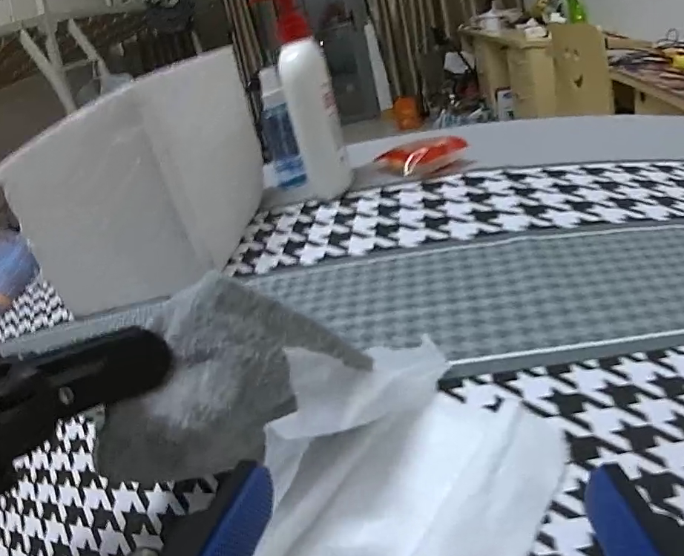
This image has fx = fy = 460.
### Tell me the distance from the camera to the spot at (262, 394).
Approximately 0.142 metres.

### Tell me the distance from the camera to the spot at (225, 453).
Approximately 0.141 metres.

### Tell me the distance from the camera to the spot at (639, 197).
Approximately 0.291 metres.

